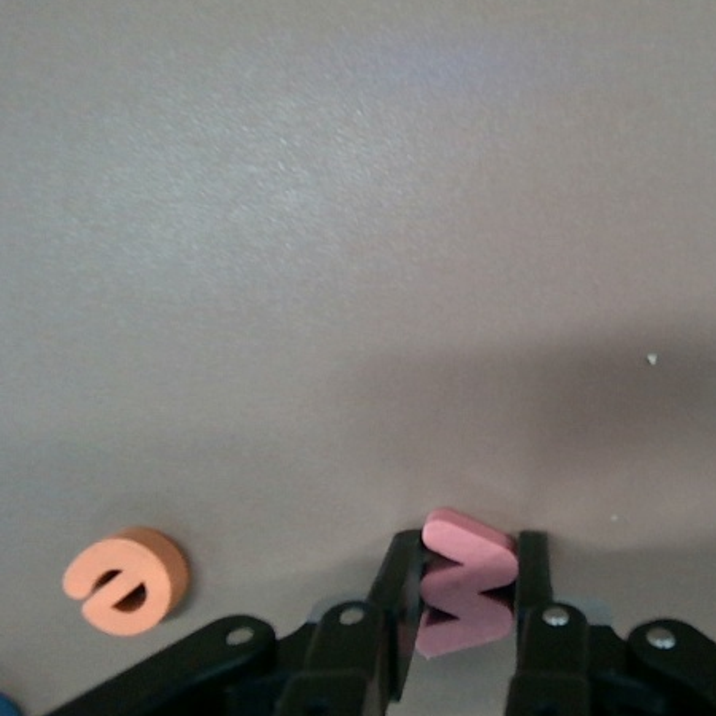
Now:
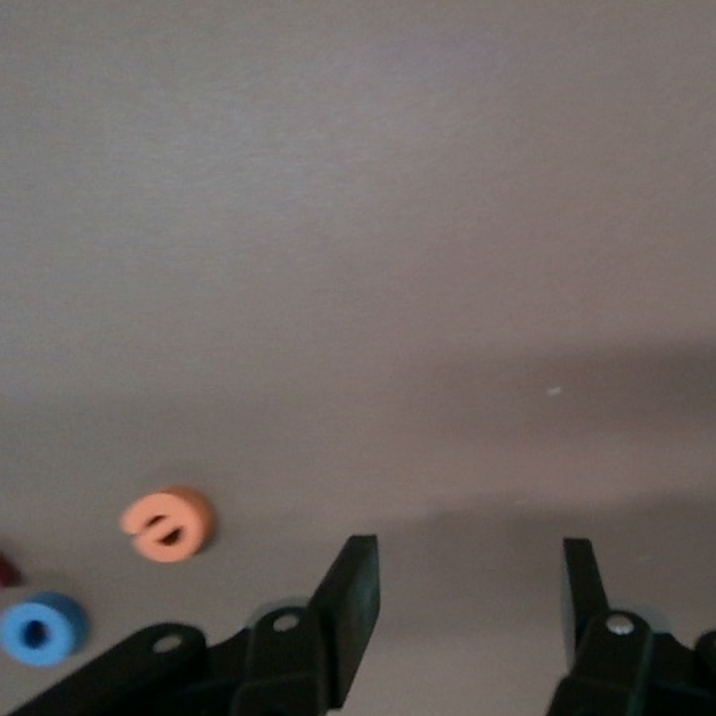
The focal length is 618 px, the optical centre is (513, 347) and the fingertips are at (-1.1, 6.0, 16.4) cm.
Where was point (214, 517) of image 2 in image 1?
[188, 570]
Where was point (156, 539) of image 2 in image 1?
[110, 603]
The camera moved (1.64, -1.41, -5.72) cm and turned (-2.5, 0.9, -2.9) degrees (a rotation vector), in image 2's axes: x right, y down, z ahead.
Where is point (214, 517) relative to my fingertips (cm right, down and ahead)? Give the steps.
Match in image 1: (188, 570)
Lens distortion: small
Without the rotation = (188, 570) rotated by (2.5, -0.9, 2.9) degrees = (170, 525)
Shift in x = 170 − 214 = -44 px
Pixels from centre = 170 − 513 = -343 px
Depth = (focal length × move right − pixels from centre × move ahead) ÷ shift = (618 × 1.64 − (-343) × (-5.72)) ÷ (-44) = (1013.52 − 1961.96) ÷ (-44) = -948.44 ÷ (-44) = 21.6 cm
Right of the camera ≈ -10.6 cm
Down from the camera ≈ 6.0 cm
Offset = (right, down, depth) − fingertips = (-10.6, 6.0, 21.6) − (-1.1, 6.0, 16.4) = (-9.5, 0.0, 5.2) cm
Would closing now pinch that exact spot? no
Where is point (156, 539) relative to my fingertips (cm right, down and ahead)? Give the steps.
Match in image 1: (110, 603)
Lens distortion: small
Without the rotation = (110, 603) rotated by (2.5, -0.9, 2.9) degrees = (91, 554)
Shift in x = 91 − 156 = -65 px
Pixels from centre = 91 − 513 = -422 px
Depth = (focal length × move right − pixels from centre × move ahead) ÷ shift = (618 × 1.64 − (-422) × (-5.72)) ÷ (-65) = (1013.52 − 2413.84) ÷ (-65) = -1400.32 ÷ (-65) = 21.5 cm
Right of the camera ≈ -12.6 cm
Down from the camera ≈ 6.7 cm
Offset = (right, down, depth) − fingertips = (-12.6, 6.7, 21.5) − (-1.1, 6.0, 16.4) = (-11.5, 0.7, 5.1) cm
Would closing now pinch that exact spot? no
